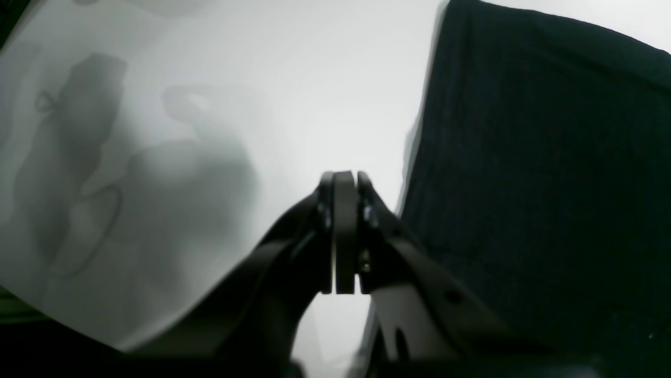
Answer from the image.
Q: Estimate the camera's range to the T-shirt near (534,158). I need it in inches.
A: approximately 7.9 inches
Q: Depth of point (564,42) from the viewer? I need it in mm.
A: approximately 214 millimetres
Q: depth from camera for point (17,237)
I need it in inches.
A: approximately 9.9 inches
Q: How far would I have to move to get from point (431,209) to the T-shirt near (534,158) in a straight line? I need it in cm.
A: approximately 8.2 centimetres
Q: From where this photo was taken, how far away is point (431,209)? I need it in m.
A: approximately 0.202 metres
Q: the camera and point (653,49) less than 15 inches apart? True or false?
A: true
